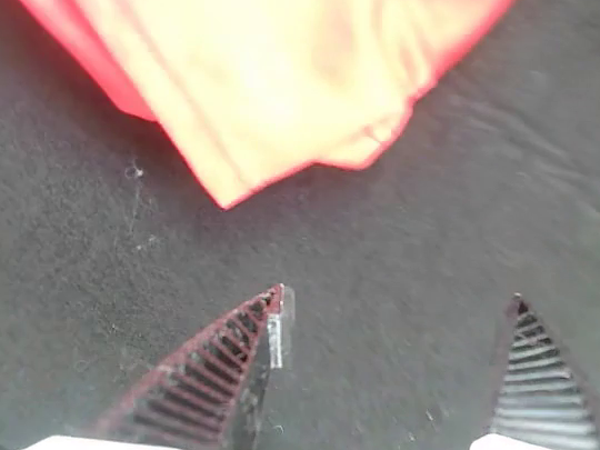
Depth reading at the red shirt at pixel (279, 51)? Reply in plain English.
Depth: 19.0 centimetres.
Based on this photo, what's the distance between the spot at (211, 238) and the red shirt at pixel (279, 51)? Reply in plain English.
8.4 centimetres or so.
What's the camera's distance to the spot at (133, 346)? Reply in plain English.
Depth: 23.5 centimetres.
